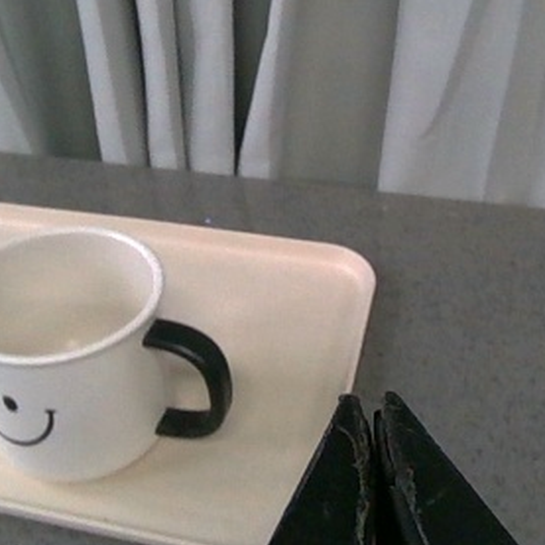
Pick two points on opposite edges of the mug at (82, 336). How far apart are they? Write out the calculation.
Physical span ≈ 11.8 cm
Edges: (40, 234), (134, 459)
Span in pixels = √((134 − 40)² + (459 − 234)²) = 244 px
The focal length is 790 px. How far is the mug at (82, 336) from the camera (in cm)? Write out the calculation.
Depth = focal length × physical span / span in pixels = 790 × 11.8 / 244 = 38.2 cm
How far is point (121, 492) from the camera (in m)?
0.361
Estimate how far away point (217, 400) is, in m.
0.346
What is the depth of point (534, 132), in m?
0.531
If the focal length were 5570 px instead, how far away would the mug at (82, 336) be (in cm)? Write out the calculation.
Depth = focal length × physical span / span in pixels = 5570 × 11.8 / 244 = 269.4 cm
